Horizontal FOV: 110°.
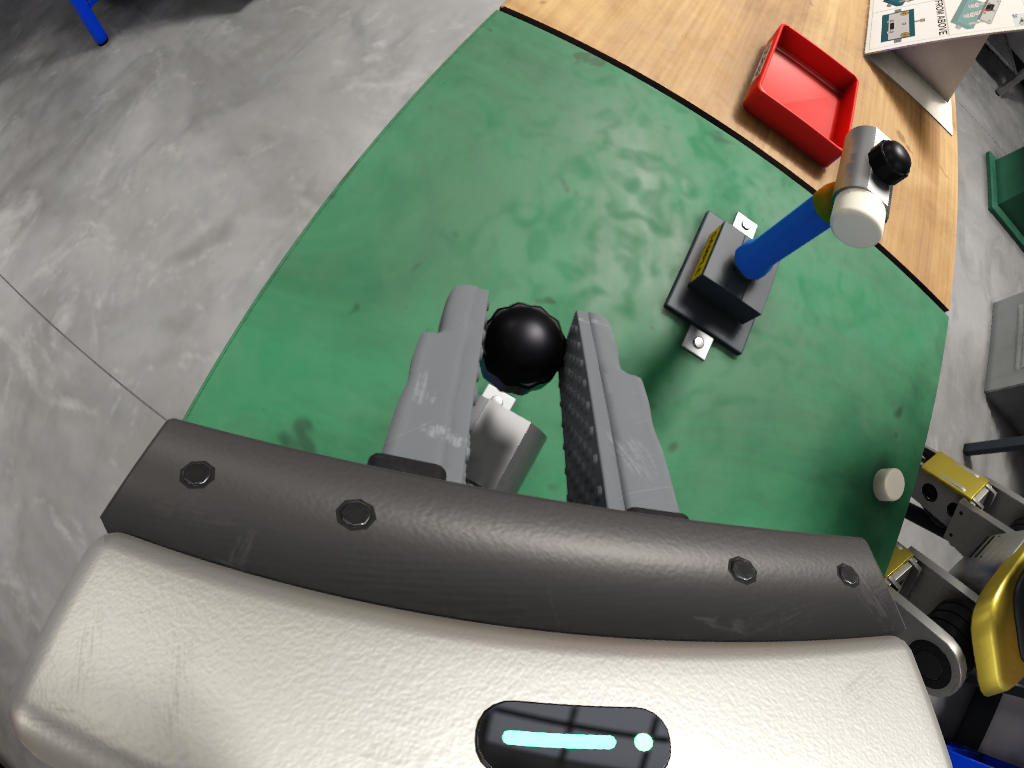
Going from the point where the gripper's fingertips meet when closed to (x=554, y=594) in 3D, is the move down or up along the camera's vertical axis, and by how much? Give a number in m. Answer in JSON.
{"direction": "down", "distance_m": 0.039}

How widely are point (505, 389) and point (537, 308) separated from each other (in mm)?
25

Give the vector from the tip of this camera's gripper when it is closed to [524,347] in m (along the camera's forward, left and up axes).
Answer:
(-0.013, 0.000, -0.006)

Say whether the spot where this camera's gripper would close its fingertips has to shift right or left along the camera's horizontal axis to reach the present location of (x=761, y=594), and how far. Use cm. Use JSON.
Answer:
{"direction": "right", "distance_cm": 2.9}

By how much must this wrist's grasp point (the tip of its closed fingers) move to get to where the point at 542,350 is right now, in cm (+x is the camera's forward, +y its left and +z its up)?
(-1.2, -0.4, -0.7)

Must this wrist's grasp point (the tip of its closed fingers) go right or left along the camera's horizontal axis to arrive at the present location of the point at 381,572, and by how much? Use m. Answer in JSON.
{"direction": "left", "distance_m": 0.018}

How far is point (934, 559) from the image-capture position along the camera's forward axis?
1.32m

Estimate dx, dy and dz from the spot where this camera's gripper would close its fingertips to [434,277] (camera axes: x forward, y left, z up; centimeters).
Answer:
(25.0, 6.3, 6.6)

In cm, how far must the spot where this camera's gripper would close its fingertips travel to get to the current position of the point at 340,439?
26.0

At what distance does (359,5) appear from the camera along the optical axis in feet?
4.45

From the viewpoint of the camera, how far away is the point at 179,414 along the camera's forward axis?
3.577 ft

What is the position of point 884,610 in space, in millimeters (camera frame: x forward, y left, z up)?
(61, -56, -34)

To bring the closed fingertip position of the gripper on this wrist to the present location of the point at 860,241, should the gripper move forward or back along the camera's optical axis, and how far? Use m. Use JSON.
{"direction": "forward", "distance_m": 0.096}

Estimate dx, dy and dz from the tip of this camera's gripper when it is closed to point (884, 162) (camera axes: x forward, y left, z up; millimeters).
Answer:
(73, -200, 106)

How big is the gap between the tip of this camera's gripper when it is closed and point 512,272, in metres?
0.27

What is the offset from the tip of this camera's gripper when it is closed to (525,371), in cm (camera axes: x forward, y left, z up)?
(-1.1, 0.0, -1.2)

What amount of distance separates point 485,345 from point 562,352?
0.85 inches

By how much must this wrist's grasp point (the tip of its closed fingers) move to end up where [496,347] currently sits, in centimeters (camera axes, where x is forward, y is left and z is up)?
(-1.1, 0.8, -0.6)

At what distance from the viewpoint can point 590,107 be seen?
452mm

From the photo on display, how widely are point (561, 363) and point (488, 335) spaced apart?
22 mm
